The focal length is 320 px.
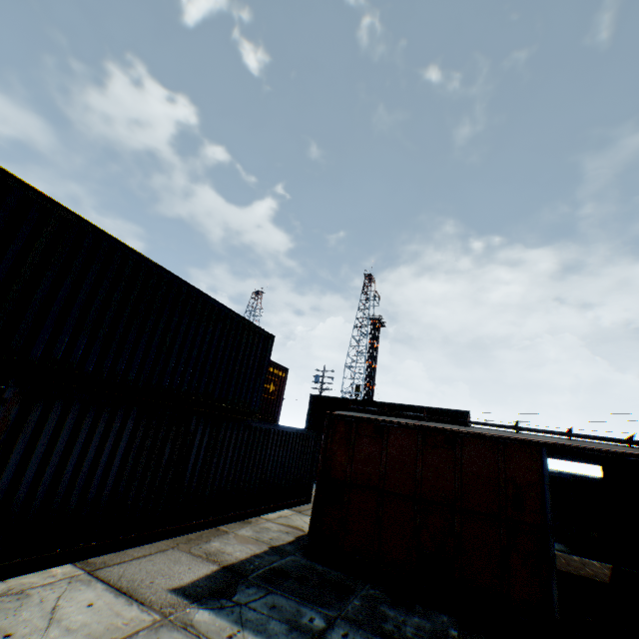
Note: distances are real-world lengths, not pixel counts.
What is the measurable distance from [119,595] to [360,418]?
582 cm

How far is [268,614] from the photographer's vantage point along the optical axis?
5266mm

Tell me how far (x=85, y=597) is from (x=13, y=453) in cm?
251

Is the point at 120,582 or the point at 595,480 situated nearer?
the point at 120,582

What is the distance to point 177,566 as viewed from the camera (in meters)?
6.38

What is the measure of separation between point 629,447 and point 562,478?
1083cm

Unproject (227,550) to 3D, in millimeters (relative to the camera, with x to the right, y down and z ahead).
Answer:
(-2186, 5471, 7562)

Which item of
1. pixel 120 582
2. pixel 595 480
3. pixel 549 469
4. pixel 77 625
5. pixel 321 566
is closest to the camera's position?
pixel 77 625

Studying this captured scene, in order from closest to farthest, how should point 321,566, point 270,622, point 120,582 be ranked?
1. point 270,622
2. point 120,582
3. point 321,566

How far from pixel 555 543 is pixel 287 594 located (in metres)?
14.8

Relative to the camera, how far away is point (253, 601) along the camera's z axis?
5.58 metres

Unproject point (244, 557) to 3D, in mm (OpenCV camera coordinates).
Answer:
(-1729, 5462, 7328)

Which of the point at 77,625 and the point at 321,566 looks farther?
the point at 321,566

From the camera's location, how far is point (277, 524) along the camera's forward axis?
1025 centimetres

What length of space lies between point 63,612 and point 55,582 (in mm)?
956

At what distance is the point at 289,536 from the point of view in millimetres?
9289

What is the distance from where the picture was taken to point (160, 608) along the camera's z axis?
495 cm

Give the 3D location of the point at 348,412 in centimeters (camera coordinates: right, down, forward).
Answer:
(88, 280, 959)

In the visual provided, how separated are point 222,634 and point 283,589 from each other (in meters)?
1.86

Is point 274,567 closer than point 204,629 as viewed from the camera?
No

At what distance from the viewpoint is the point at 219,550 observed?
7484 mm

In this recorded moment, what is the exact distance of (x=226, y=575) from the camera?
634 centimetres

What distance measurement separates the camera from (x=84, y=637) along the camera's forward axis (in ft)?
13.4
